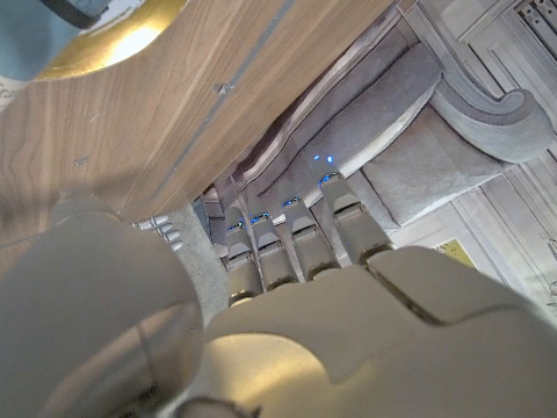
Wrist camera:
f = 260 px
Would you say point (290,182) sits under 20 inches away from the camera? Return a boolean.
False

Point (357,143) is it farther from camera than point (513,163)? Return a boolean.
True

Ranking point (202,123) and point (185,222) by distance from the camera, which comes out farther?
point (185,222)

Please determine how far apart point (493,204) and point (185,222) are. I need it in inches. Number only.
33.3

